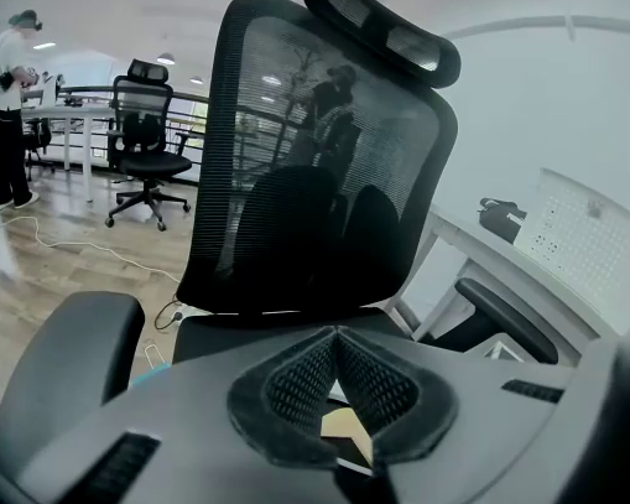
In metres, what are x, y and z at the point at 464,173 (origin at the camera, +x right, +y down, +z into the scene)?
(0.844, -0.430, 0.810)

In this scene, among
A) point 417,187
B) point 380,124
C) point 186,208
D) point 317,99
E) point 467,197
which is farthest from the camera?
point 186,208

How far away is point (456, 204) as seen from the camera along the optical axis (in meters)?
0.87

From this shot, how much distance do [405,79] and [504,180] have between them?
826mm

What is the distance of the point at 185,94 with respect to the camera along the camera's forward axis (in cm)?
146.9

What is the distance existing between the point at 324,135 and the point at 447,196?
1029 millimetres

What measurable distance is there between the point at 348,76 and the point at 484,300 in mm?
474

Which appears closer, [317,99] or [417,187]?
[317,99]

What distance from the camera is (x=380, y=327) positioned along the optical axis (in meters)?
0.42

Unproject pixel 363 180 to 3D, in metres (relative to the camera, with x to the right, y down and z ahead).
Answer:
(0.083, -0.125, 0.303)

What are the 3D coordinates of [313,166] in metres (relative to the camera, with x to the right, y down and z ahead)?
(-0.003, -0.128, 0.263)

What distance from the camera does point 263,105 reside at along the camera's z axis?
0.21 metres

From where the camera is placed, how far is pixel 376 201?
1.079ft

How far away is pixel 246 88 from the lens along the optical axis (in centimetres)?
18.9

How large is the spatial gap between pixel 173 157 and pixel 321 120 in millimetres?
1514

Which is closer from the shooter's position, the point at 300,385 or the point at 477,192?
the point at 300,385

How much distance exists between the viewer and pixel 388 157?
1.006 ft

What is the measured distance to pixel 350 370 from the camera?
8.9 centimetres

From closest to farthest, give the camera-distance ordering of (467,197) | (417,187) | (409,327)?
(417,187) → (467,197) → (409,327)

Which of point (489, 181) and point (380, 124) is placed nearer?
point (380, 124)

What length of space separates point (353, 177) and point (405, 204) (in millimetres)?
144

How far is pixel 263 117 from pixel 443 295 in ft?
3.88

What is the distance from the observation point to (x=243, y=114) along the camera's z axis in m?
0.20
